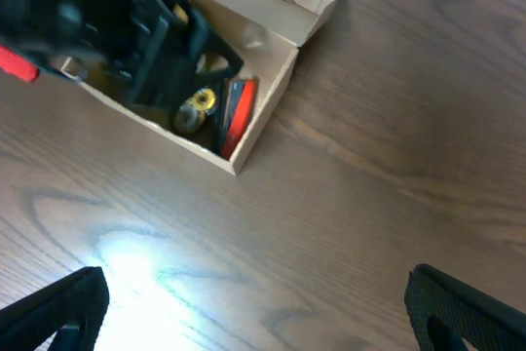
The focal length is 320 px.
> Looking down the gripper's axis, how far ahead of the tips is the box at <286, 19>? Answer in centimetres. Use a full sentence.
The along-axis distance from the fingertips to the box at <286, 19> works out to 30.8 cm.
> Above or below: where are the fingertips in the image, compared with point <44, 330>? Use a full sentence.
In the image, the fingertips are above point <44, 330>.
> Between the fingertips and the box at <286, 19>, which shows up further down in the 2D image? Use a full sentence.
In the 2D image, the fingertips appear further down.
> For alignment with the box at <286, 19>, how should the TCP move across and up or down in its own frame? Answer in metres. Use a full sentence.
In gripper coordinates, pointing the fingers straight at the box at <286, 19> calls for a shift of 0.033 m right and 0.081 m up.
